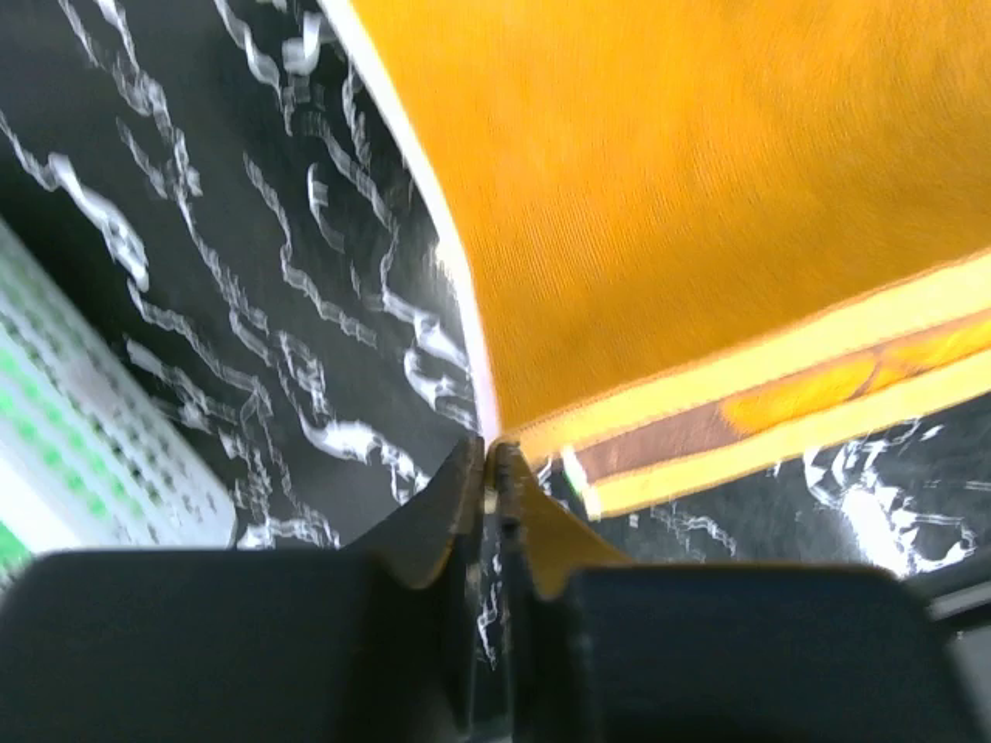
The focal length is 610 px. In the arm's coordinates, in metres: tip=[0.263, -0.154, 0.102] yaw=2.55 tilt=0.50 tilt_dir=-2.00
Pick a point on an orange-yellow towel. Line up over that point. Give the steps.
Orange-yellow towel: at (720, 202)
Going straight down, the gripper lands at: (508, 372)
Error right in the picture ≈ 0.070 m
Error up in the picture ≈ 0.054 m
Picture right, in the arm's axes = (cos(yaw), sin(yaw)) = (cos(2.55), sin(2.55)) = (-0.830, 0.558)
Picture up, in the arm's axes = (-sin(yaw), cos(yaw)) = (-0.558, -0.830)
Move = error right × picture right + error up × picture up = 0.070 × (-0.830, 0.558) + 0.054 × (-0.558, -0.830) = (-0.088, -0.006) m
Target = tip + move = (0.263, -0.154) + (-0.088, -0.006) = (0.175, -0.160) m
Distance to move = √((-0.088)² + (-0.006)²) = 0.088 m
Lined up before the move (within 0.02 m)? 0.088 ≥ 0.02, so no
